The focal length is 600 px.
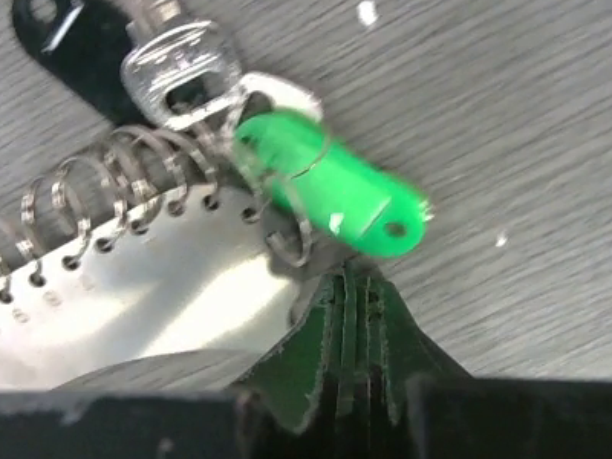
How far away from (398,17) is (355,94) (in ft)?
0.06

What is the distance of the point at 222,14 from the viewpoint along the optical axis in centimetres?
13.4

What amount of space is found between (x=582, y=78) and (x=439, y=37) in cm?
3.3

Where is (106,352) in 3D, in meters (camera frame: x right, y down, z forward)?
(-0.052, 0.032, 0.163)

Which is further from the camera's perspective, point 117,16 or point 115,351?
point 115,351

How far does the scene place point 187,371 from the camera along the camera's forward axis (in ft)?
0.55

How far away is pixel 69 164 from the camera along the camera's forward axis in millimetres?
151

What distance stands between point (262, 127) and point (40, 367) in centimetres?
9.0

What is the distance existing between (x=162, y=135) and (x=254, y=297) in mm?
45

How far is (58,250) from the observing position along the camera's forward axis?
0.494ft

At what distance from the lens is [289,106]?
134 mm

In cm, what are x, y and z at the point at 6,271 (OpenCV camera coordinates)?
(-7.7, 1.1, 16.3)

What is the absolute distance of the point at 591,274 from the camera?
0.470ft

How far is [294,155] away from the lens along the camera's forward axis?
133mm

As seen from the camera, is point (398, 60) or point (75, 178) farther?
point (75, 178)

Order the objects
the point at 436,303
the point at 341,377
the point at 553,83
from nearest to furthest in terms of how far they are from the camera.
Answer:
the point at 341,377
the point at 553,83
the point at 436,303

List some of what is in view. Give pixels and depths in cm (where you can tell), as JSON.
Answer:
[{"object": "keyring", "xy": [112, 196]}, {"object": "silver key", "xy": [158, 22], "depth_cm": 13.6}, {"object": "black tag", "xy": [72, 28], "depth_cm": 13.8}, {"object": "green key", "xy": [332, 192], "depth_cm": 13.6}, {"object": "pale metal plate", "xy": [112, 303], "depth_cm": 15.6}]

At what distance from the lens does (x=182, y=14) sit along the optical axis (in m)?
0.14
